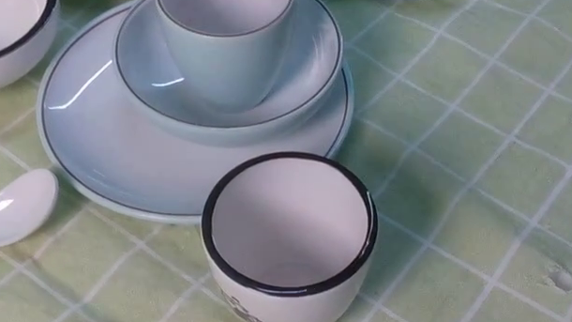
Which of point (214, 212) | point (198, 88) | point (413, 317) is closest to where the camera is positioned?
point (214, 212)

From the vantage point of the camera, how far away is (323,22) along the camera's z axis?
493mm

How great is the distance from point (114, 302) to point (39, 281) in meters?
0.04

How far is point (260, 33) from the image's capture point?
0.43 metres

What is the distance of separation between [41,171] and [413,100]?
0.719 feet

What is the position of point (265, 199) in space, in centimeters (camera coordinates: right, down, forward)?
(-0.9, 1.8, 39.8)

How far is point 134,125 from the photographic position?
0.49m

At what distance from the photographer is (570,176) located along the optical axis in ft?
1.57

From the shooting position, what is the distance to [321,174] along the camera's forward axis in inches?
15.34

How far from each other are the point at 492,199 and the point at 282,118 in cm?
12.6

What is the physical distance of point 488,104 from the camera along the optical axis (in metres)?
0.51

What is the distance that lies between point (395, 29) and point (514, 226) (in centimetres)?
16.7

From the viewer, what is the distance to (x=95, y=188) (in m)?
0.45

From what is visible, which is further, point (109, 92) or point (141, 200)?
point (109, 92)

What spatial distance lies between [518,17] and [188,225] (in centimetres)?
26.5

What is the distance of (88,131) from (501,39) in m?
0.27

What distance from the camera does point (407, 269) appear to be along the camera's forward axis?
1.443 feet

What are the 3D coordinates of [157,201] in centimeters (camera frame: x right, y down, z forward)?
(-6.8, 2.1, 45.2)

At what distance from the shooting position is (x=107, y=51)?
516 mm

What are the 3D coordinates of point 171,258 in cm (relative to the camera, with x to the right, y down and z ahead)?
(-6.0, 5.1, 44.5)

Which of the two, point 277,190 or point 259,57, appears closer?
point 277,190

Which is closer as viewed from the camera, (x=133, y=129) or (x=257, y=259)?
(x=257, y=259)

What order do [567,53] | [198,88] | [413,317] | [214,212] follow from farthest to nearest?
[567,53], [198,88], [413,317], [214,212]
